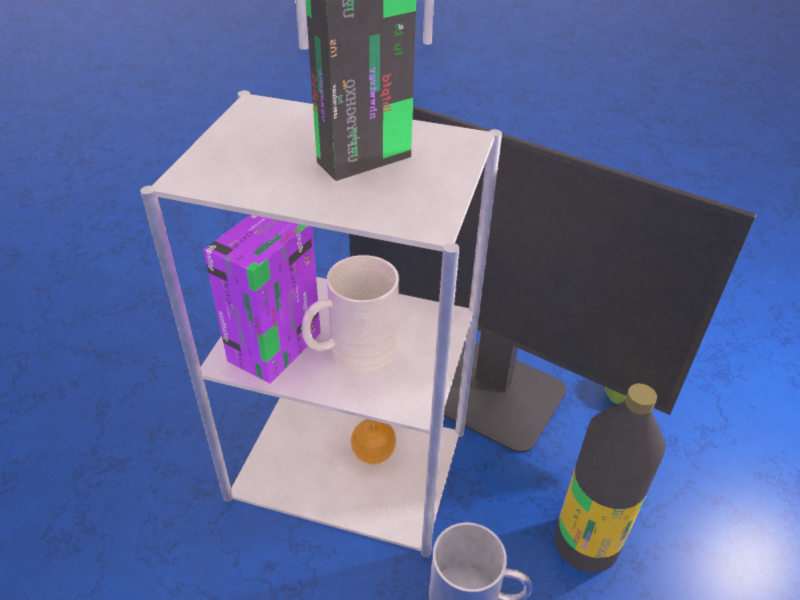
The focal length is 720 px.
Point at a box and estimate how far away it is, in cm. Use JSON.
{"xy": [263, 292], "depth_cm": 74.9}
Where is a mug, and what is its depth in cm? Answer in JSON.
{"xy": [359, 320], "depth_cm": 79.3}
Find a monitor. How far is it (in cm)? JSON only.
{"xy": [575, 283], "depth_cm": 93.9}
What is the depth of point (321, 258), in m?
1.424
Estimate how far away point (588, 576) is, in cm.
94.3
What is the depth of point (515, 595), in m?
0.887
